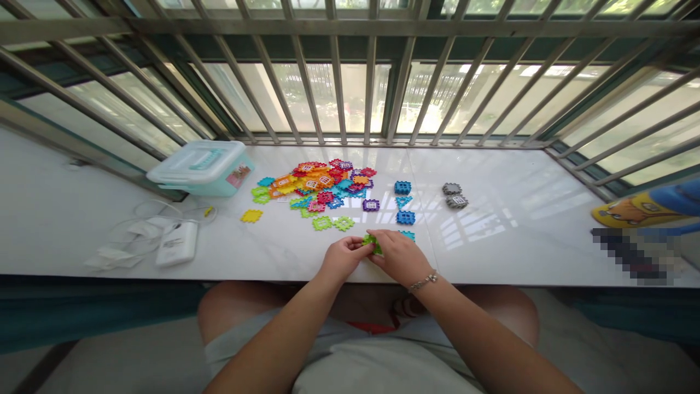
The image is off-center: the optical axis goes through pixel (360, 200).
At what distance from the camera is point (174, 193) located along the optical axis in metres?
0.54

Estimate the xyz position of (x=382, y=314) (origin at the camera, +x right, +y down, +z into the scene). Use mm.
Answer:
(99, 684, 768)

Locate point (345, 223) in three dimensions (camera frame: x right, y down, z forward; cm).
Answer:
(-4.4, 9.1, 49.1)

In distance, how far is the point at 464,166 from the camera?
88.6cm

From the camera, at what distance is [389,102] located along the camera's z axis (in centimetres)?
62.9

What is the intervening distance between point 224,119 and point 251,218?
627mm

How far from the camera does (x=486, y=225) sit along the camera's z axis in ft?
3.85

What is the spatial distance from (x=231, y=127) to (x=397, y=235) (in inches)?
36.62

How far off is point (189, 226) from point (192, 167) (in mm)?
223

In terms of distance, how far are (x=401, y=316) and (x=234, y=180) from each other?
99.8 centimetres

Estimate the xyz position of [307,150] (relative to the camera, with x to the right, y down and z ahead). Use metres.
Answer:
(-0.242, -0.296, 0.765)

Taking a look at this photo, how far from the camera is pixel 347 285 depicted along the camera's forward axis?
3.105 feet

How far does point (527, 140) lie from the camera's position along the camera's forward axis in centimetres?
73.2

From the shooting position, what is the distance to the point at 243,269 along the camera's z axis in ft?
1.35

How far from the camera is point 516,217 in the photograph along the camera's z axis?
3.172ft

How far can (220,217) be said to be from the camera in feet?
1.69

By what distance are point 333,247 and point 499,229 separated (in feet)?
3.77
